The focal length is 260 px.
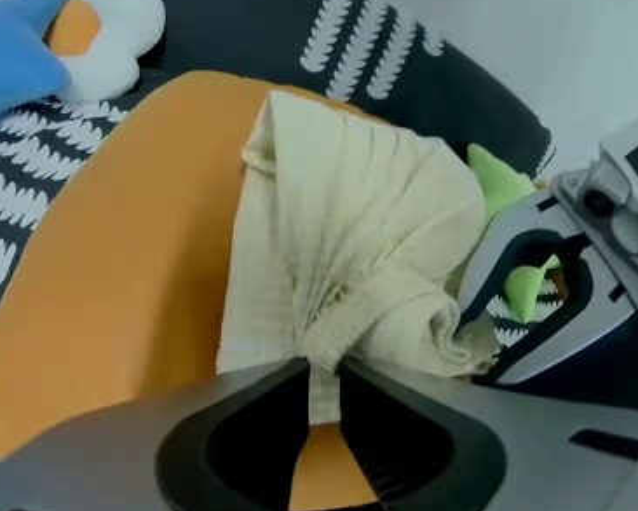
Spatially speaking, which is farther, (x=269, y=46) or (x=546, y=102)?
(x=546, y=102)

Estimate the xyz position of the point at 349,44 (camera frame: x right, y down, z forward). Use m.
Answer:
(0.054, -0.373, 0.382)

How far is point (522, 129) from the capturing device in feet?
1.604

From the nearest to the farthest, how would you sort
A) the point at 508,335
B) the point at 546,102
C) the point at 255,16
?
1. the point at 255,16
2. the point at 508,335
3. the point at 546,102

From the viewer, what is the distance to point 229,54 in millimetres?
388

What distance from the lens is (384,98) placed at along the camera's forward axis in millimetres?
444

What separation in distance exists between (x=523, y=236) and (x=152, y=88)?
1.851ft

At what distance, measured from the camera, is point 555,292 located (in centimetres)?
50.3

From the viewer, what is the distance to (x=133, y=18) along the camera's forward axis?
0.917ft

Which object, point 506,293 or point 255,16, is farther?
point 506,293

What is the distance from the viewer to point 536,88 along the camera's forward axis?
461mm

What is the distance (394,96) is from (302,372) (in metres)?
0.512

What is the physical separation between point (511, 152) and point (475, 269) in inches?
22.31

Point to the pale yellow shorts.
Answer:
[349,215]

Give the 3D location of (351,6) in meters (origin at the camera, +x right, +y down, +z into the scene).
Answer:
(0.055, -0.429, 0.341)

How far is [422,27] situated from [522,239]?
1.593ft

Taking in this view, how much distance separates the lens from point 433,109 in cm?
45.4

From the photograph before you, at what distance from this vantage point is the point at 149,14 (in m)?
0.292
